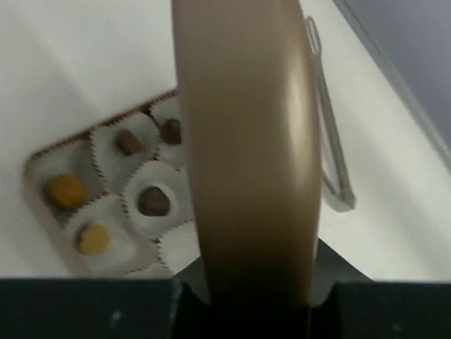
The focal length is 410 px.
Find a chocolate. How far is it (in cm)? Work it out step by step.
Pixel: (153, 201)
Opposite edges: (138, 201), (169, 201)
Span in the image = 169 - 138 = 31 px
Real span ≈ 3.0 cm
Depth = focal length * real span / span in the image = 410 * 3.0 / 31 = 39.7 cm
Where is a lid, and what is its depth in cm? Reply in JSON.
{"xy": [246, 77], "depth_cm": 5.5}
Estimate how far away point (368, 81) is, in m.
0.650
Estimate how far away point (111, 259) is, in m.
0.370
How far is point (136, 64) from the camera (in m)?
0.451
